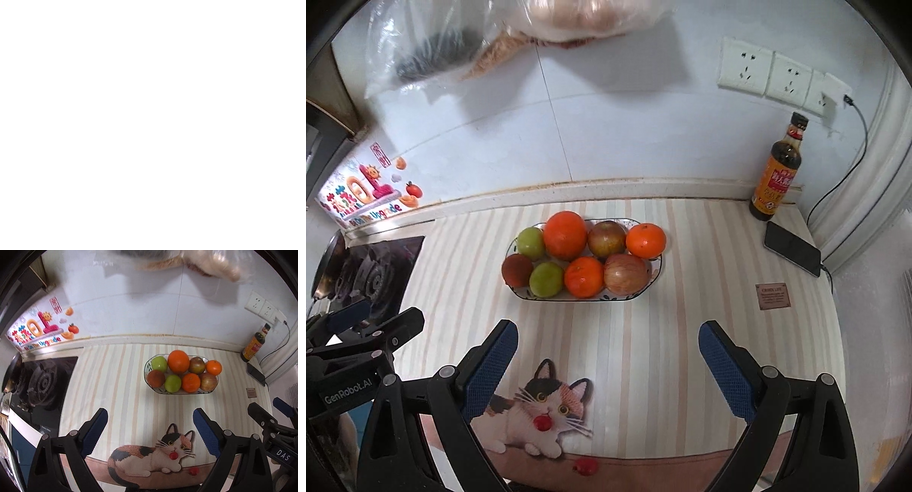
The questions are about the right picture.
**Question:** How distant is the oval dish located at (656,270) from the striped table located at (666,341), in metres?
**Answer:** I get 0.111 m.

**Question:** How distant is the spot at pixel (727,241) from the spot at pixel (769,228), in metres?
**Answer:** I get 0.113 m.

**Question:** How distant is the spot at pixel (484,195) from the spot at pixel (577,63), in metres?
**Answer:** I get 0.367 m.

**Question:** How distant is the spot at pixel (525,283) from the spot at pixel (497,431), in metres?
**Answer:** I get 0.261 m.

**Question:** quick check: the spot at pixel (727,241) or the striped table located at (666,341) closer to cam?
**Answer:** The striped table located at (666,341) is nearer.

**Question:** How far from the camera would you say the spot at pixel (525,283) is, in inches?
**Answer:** Roughly 14.1 in.

